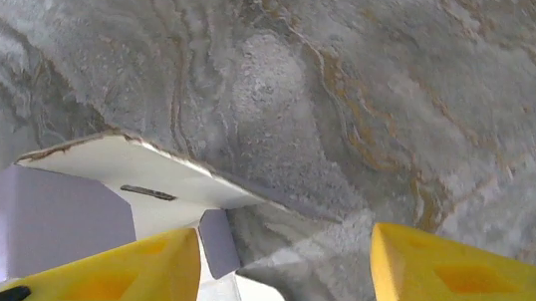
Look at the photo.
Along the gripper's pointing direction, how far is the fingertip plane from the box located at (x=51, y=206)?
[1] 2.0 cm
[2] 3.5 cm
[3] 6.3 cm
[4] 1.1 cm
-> 2
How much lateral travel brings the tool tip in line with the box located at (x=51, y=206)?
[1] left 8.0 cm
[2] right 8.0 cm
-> 1
